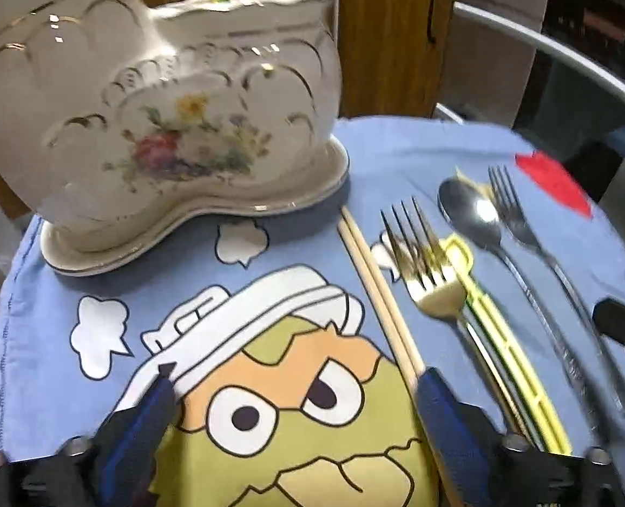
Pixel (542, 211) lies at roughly 8.0 inches from the camera.
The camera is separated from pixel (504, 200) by 8.1 inches.
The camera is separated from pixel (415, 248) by 6.7 inches.
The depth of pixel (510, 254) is 6.8 inches.
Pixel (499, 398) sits 4.6 inches from the camera.
